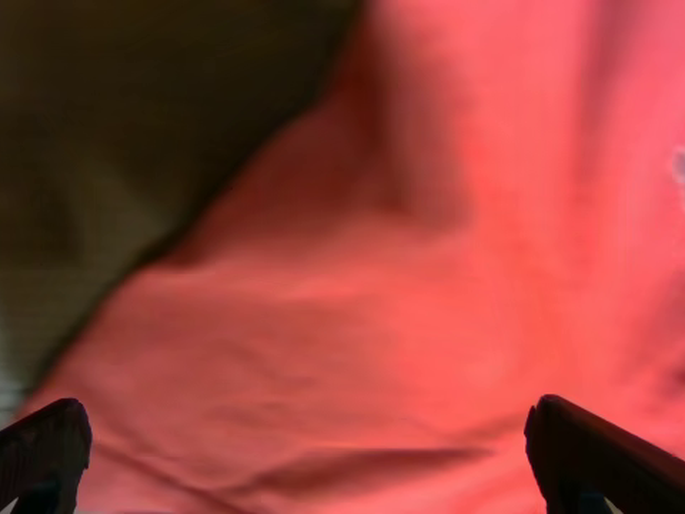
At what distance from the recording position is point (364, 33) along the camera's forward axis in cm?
14.7

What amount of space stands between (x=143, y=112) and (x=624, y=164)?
184 mm

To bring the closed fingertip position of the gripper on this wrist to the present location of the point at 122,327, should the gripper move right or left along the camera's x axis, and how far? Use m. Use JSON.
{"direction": "left", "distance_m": 0.057}

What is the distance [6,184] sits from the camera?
0.116 metres

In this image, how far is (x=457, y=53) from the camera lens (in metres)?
0.158

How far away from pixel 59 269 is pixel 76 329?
18 mm

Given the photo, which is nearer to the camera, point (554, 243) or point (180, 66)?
point (180, 66)

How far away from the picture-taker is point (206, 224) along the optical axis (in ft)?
0.450

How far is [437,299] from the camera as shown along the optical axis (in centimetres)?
16.9

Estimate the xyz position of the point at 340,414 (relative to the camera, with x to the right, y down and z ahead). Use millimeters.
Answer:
(-1, 55, 161)

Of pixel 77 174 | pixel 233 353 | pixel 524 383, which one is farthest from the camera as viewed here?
pixel 524 383

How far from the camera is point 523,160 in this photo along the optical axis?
17.4 centimetres

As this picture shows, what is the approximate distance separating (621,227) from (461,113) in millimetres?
92

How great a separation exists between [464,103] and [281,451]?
13.4 centimetres

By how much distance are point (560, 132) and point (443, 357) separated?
0.312ft

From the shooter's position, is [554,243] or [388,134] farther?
[554,243]

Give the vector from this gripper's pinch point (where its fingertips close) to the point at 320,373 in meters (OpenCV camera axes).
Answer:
(0.000, 0.005, 0.062)

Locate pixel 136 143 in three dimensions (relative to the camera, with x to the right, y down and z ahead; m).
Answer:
(-0.058, -0.032, 0.127)

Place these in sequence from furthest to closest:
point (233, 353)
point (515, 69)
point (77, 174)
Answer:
1. point (515, 69)
2. point (233, 353)
3. point (77, 174)

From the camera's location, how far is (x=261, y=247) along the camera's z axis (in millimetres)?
144

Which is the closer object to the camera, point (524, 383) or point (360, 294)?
point (360, 294)

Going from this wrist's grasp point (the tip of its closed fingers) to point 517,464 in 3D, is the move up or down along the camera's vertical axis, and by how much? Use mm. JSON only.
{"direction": "down", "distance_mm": 51}

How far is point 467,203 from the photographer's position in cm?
16.8

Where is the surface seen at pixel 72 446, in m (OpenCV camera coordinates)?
(-0.054, 0.038, 0.088)

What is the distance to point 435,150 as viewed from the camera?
0.161 metres

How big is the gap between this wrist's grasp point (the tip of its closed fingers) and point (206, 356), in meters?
0.058

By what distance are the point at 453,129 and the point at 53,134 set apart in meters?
0.124
